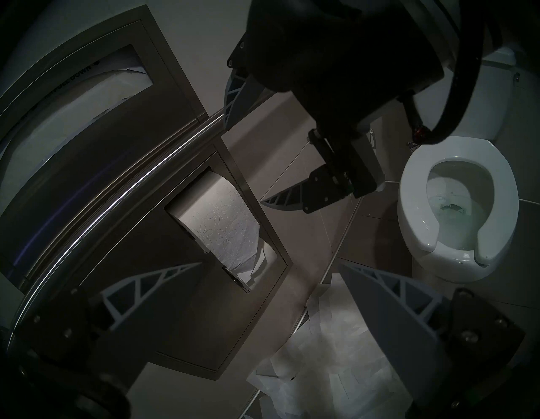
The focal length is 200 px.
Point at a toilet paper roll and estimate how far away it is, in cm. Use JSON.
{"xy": [211, 210], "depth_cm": 38.5}
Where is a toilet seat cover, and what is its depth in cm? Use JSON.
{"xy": [411, 197], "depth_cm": 55.1}
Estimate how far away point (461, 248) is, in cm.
58.1
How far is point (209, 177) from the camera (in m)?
0.408
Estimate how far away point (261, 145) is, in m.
0.528
